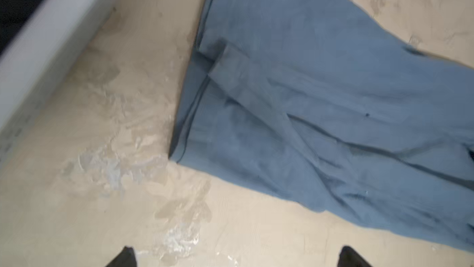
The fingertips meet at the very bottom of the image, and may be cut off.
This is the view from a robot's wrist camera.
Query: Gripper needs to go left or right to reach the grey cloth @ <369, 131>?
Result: Right.
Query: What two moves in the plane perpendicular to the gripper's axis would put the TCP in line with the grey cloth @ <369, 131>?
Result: Right: 16.1 cm, down: 3.7 cm.
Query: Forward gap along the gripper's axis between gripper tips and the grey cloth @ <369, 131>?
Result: 17.8 cm.
